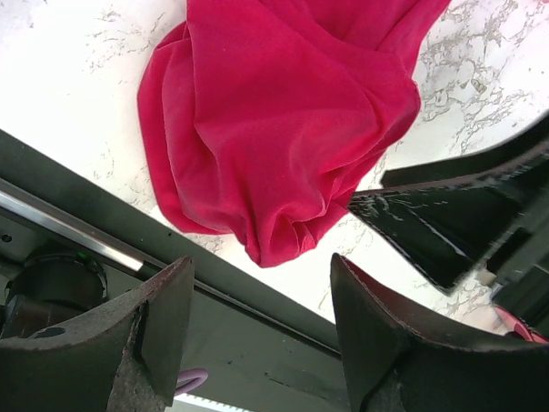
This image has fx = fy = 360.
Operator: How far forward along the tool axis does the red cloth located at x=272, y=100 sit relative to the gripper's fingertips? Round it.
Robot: Around 5 inches
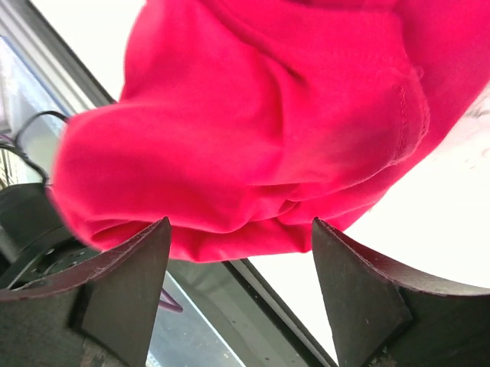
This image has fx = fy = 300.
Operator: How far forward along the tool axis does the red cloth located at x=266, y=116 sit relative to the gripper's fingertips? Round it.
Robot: Around 1 inch
